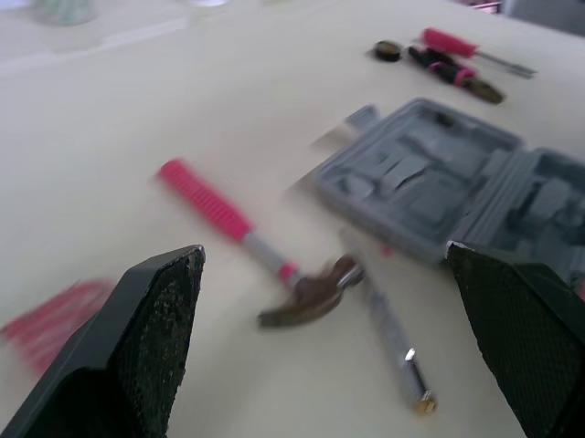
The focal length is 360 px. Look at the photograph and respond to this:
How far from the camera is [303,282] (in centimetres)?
22.6

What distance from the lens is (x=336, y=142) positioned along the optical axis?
0.358m

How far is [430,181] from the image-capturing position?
0.306m

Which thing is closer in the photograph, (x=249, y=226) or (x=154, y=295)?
(x=154, y=295)

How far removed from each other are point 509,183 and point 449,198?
0.052 m

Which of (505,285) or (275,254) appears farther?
(275,254)

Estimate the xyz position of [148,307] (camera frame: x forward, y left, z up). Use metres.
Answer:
(0.065, 0.027, -0.017)

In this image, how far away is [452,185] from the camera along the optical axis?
0.303 m

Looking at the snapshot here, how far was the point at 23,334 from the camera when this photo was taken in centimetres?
18.2

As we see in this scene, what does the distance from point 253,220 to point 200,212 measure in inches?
1.57

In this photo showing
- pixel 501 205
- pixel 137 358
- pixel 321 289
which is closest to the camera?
pixel 137 358

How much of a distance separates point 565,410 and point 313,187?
25.4cm

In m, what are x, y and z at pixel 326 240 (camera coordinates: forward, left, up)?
(0.265, -0.024, -0.017)

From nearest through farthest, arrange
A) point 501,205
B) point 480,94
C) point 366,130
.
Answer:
point 501,205 < point 366,130 < point 480,94

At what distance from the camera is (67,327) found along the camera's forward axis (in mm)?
184

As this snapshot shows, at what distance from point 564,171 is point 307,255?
0.256 m

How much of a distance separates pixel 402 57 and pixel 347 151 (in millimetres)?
292

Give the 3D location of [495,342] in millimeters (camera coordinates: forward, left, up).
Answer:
(80, -45, -28)

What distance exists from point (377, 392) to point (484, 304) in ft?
0.422

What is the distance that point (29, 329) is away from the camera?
7.24 inches

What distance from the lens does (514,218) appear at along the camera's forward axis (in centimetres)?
27.2

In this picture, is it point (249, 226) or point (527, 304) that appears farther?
point (249, 226)

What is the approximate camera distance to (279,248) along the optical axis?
0.257 meters
